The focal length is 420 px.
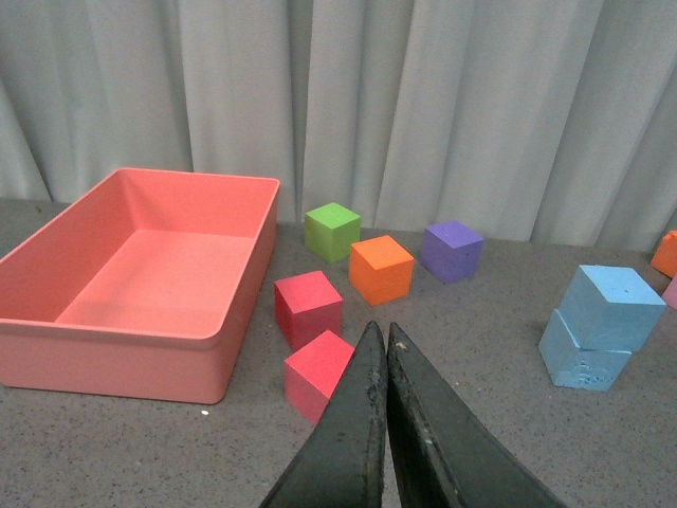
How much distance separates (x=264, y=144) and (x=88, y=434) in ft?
1.50

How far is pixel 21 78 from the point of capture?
651mm

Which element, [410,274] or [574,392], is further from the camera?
[410,274]

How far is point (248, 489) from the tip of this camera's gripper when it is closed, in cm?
31.0

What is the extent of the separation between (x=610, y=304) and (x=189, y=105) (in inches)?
24.13

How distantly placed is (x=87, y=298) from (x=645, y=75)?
31.27 inches

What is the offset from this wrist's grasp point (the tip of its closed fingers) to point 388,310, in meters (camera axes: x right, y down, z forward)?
(0.056, 0.047, 0.445)

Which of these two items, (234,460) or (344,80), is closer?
(234,460)

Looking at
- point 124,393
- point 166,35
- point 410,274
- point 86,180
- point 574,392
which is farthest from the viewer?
point 86,180

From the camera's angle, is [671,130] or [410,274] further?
[671,130]

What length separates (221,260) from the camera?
62.0cm

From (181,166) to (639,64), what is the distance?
696mm

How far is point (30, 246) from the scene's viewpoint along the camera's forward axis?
0.46 m

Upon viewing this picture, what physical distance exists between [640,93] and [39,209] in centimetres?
95.7

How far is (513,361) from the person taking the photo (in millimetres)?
484

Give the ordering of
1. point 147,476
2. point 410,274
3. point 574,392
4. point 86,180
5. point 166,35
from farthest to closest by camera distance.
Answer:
point 86,180 → point 166,35 → point 410,274 → point 574,392 → point 147,476

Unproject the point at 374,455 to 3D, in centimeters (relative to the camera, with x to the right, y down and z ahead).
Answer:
(0.5, 2.9, 6.1)

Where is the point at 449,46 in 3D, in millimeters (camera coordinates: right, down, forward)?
(149, -286, 560)

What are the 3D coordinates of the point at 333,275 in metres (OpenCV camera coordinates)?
(-0.006, 0.022, 0.608)

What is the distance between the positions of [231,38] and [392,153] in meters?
0.28

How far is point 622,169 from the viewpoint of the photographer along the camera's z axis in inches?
24.94

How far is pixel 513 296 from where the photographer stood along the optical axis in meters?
0.59

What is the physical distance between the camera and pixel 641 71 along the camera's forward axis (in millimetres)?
565

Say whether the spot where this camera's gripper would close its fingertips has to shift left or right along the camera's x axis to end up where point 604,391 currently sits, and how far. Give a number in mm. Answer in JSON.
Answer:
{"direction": "right", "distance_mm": 280}

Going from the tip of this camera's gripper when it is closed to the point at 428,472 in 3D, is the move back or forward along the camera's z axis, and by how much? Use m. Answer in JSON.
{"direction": "back", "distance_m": 0.036}

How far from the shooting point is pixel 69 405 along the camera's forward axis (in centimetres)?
40.3

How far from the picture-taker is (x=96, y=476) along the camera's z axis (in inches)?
13.71
